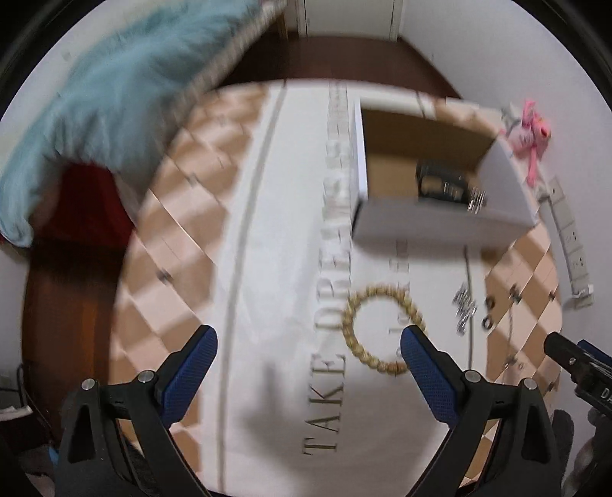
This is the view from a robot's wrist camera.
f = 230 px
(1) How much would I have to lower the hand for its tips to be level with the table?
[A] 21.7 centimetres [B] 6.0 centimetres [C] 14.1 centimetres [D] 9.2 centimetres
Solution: [B]
